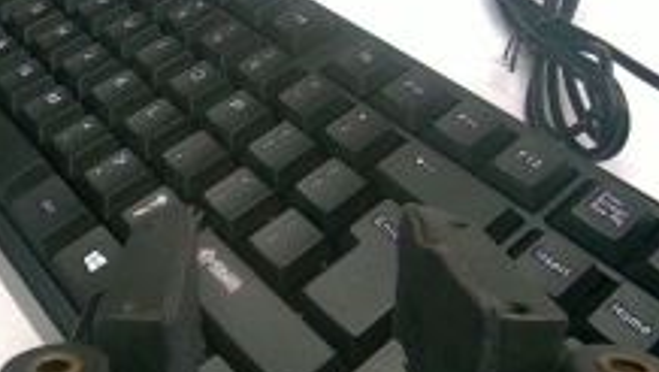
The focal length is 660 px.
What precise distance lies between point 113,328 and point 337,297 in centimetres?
8.1

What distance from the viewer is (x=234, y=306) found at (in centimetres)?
14.4

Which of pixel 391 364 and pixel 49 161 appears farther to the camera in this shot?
pixel 49 161

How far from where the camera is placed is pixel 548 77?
0.223 meters

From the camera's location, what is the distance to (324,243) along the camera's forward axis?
15.7 cm

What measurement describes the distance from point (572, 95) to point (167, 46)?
0.411 feet

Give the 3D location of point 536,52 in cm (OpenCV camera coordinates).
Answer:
(6.7, -4.3, 23.0)

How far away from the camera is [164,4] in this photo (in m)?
0.221

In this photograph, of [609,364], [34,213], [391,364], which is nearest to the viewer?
[609,364]

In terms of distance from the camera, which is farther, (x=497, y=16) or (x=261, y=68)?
(x=497, y=16)

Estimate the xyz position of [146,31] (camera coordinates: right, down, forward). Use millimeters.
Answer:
(-60, -50, 210)

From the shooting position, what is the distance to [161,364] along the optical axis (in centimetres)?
7.0

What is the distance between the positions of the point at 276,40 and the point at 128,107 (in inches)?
2.09

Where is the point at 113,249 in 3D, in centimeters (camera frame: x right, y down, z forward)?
(-5.3, 1.5, 15.5)

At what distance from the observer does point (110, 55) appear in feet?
0.667

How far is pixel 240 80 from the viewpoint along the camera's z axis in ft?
0.649

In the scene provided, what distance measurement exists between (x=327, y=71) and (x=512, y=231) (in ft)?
0.241

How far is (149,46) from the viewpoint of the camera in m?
0.204

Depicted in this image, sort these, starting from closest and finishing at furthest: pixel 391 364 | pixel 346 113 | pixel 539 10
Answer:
pixel 391 364 → pixel 346 113 → pixel 539 10

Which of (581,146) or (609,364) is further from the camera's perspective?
(581,146)

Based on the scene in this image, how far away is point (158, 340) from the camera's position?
0.070 meters

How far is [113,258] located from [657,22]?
0.681 ft
